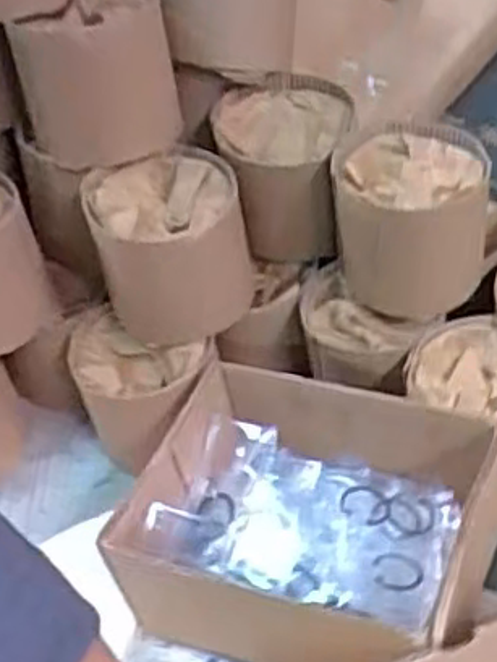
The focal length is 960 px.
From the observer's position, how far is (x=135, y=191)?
61.0 cm

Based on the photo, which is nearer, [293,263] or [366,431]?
[366,431]

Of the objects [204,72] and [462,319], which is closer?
[462,319]

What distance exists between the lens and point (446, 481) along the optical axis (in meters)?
0.56

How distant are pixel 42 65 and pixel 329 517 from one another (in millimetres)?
310

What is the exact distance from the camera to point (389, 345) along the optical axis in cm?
60.0

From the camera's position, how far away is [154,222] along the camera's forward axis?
1.934 ft

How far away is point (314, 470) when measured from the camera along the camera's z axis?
1.960ft

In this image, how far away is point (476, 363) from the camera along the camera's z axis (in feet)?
1.89

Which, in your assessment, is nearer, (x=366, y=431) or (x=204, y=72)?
(x=366, y=431)

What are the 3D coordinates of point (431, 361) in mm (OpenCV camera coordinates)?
(114, 19, 592)

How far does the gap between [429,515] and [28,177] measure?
0.34m

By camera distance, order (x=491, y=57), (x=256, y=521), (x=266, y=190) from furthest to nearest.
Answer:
(x=491, y=57), (x=266, y=190), (x=256, y=521)

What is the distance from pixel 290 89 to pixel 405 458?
10.22 inches

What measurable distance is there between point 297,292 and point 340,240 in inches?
1.79

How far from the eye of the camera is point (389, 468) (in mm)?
572

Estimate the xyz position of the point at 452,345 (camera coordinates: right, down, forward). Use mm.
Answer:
(128, 9, 595)

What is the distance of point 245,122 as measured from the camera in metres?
0.64

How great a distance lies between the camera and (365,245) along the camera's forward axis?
0.62m

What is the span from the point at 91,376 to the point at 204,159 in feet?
0.50

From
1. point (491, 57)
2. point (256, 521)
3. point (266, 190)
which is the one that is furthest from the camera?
point (491, 57)

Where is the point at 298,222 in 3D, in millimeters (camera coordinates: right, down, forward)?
(34, -70, 648)

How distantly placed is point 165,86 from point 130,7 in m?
0.05
